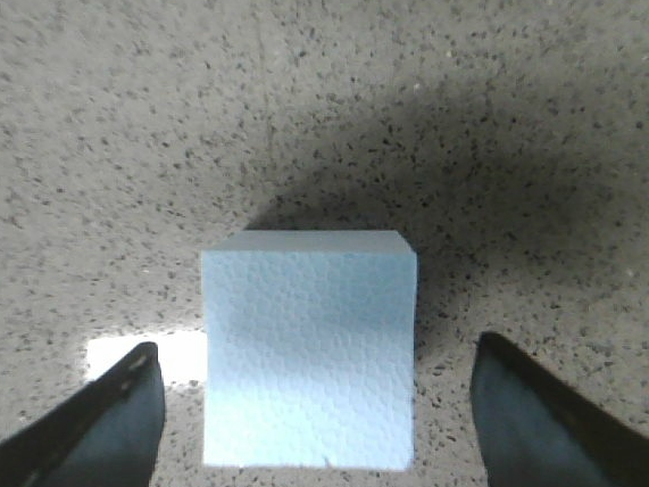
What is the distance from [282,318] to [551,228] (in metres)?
0.11

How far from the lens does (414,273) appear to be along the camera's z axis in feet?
0.51

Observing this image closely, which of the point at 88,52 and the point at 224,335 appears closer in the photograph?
the point at 224,335

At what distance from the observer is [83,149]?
215mm

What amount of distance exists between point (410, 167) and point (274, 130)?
0.05 m

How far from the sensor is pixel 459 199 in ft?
0.69

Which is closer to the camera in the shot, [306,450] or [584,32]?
[306,450]

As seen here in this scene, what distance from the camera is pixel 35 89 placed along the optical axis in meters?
0.21

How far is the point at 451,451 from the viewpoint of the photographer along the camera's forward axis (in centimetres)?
22.1

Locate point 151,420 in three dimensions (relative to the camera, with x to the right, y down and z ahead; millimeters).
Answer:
(-33, 33, 107)

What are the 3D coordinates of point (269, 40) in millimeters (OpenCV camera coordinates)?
(-20, -76, 208)

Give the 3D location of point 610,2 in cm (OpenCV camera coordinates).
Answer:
(10.3, -8.6, 20.1)

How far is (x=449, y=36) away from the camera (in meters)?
0.20

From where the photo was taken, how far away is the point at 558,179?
0.682ft

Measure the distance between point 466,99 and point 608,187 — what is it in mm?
61

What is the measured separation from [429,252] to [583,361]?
7.1cm

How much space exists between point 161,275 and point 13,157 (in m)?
0.07

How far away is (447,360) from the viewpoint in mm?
217

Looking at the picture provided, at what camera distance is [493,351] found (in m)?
0.11

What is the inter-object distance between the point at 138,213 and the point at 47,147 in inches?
1.70

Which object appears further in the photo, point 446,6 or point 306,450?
point 446,6
